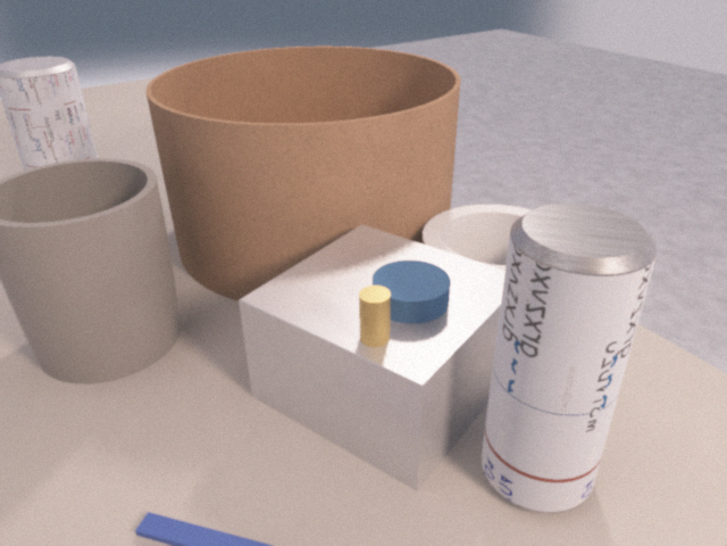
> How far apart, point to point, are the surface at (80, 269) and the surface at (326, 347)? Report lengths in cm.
13.9
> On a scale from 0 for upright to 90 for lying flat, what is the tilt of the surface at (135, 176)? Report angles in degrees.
0
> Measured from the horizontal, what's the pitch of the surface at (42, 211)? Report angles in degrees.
89
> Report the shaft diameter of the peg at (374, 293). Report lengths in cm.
1.4
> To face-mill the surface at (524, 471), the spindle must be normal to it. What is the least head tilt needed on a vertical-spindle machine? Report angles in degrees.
90
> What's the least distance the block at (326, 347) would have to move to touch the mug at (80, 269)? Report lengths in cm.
6.8
